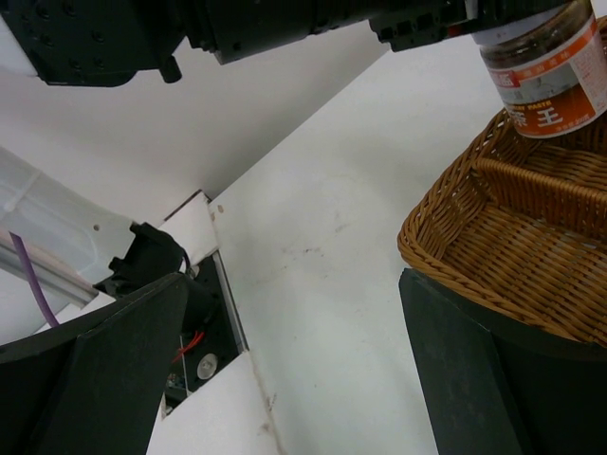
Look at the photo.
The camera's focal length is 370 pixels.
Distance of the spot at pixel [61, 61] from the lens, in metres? 0.185
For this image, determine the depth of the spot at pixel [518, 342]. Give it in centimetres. 7.4
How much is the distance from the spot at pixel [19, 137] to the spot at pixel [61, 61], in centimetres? 49.4
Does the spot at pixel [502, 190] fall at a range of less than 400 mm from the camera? Yes
